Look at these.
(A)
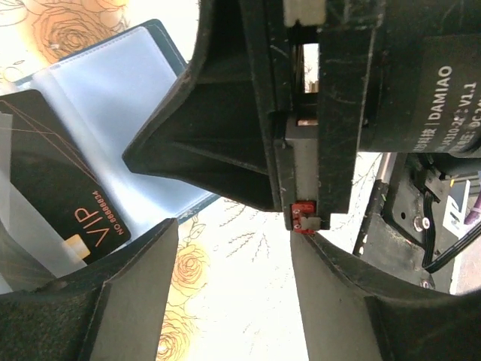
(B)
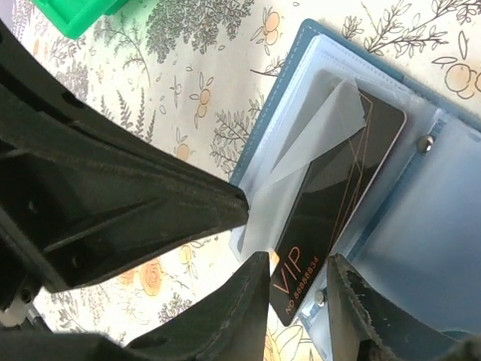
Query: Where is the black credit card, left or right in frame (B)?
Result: right
